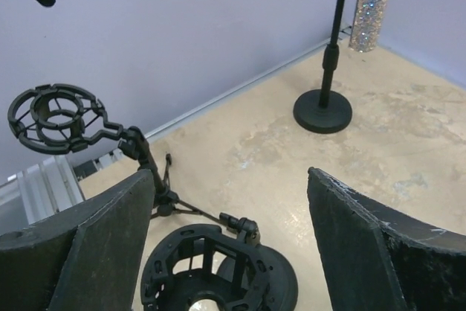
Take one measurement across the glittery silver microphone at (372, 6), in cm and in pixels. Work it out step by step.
Actual size ≈ 3.6 cm
Edges: (357, 3), (384, 10)
Apparent size = sqrt((384 - 357)^2 + (10 - 3)^2) = 28 px
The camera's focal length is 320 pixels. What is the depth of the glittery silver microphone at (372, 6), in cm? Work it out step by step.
Depth = focal length * actual size / apparent size = 320 * 3.6 / 28 = 41.1 cm
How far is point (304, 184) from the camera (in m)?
0.524
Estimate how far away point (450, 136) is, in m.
0.559
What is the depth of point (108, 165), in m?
0.615
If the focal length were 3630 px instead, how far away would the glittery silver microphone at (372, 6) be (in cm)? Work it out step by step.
Depth = focal length * actual size / apparent size = 3630 * 3.6 / 28 = 466.7 cm
